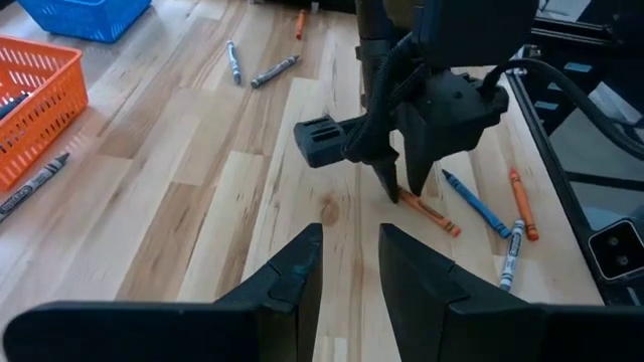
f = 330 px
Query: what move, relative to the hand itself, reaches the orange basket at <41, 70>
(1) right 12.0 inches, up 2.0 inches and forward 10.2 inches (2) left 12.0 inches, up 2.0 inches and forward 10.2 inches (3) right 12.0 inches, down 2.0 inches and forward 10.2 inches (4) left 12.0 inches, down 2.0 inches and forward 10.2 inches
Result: 2
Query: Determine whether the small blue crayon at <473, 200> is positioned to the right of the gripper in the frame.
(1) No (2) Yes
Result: 2
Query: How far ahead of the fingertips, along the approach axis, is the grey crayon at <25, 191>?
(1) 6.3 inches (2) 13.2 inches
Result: 1
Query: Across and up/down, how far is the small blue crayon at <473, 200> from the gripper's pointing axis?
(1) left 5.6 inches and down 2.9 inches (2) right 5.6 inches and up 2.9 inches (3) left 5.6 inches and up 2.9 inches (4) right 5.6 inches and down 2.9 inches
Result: 4
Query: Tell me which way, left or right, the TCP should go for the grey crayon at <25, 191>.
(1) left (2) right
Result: 1
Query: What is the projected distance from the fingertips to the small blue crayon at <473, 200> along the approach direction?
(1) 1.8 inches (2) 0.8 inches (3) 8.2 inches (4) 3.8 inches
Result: 3
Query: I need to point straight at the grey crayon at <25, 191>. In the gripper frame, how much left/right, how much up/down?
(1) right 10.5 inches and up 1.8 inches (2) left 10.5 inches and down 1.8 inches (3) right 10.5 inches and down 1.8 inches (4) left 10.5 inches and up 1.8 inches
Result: 2
